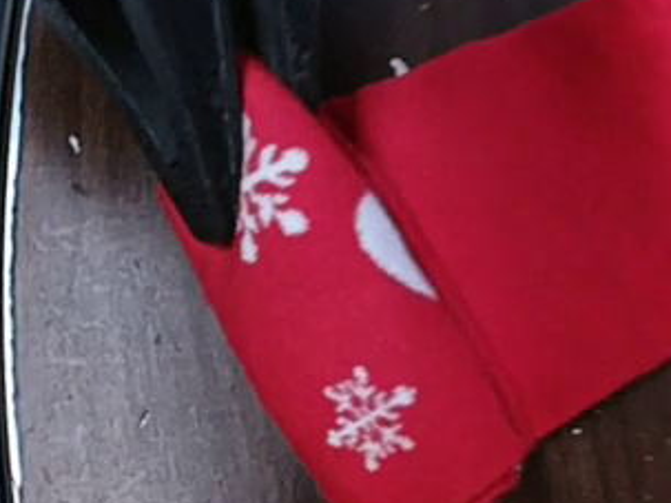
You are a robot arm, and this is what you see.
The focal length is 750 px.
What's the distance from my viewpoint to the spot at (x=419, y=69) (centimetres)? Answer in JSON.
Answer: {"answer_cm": 16.6}
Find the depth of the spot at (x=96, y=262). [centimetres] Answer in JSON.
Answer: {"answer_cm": 15.7}
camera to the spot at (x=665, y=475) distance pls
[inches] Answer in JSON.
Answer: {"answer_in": 5.7}
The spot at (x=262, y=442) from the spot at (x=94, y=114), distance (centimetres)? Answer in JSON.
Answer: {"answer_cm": 8.2}
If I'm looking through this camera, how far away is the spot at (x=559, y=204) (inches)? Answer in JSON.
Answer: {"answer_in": 6.3}
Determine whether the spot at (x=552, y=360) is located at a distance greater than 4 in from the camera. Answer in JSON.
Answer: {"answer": true}
